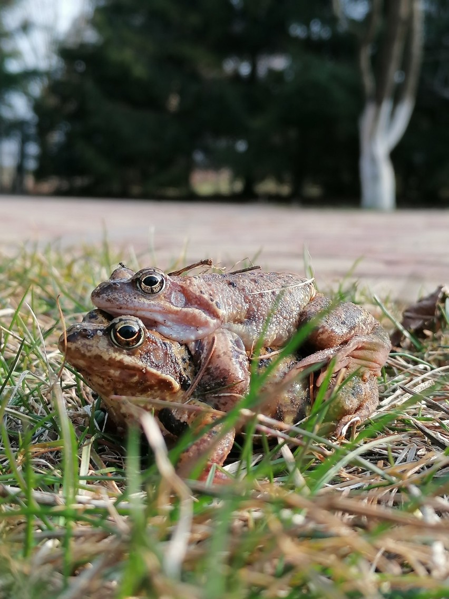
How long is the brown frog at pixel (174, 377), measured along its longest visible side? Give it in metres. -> 0.068m
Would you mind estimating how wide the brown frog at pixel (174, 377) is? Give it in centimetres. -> 3.1cm
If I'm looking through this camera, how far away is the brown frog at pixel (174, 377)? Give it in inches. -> 7.6in
